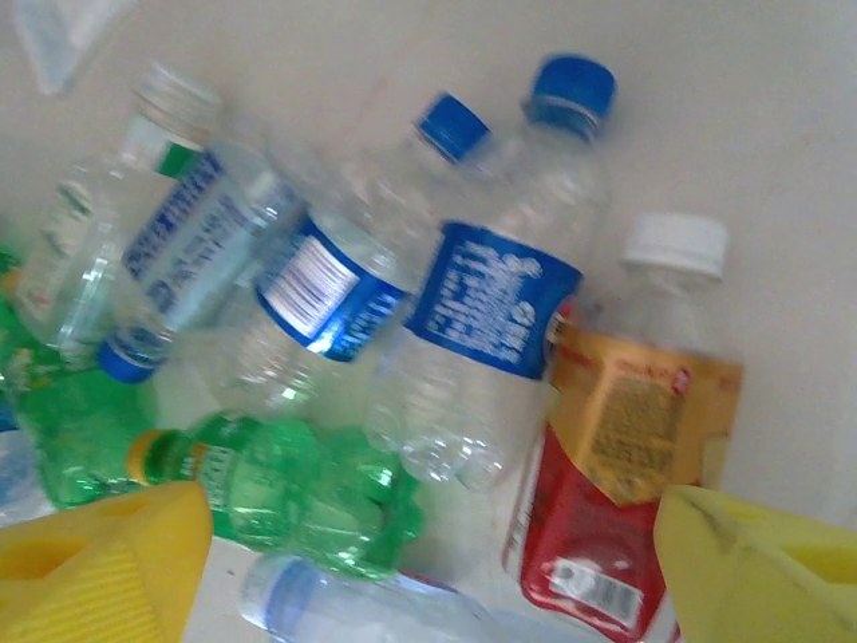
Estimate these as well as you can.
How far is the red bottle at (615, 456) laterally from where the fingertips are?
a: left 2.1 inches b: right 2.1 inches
b
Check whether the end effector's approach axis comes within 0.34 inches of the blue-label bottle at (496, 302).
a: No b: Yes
a
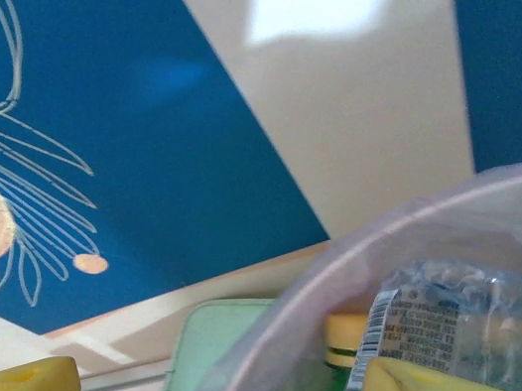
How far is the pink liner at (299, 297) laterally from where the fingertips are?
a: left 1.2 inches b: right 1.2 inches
b
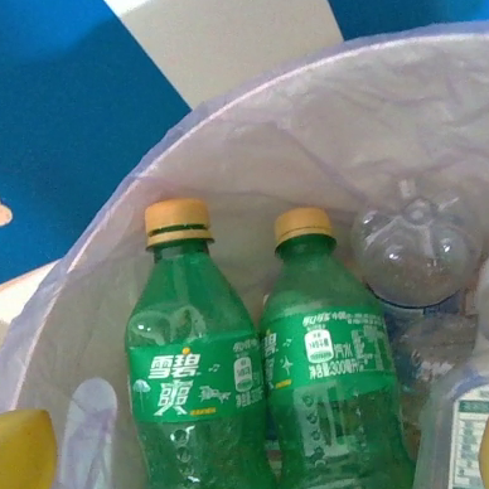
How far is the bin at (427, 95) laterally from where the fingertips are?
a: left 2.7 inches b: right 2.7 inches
b
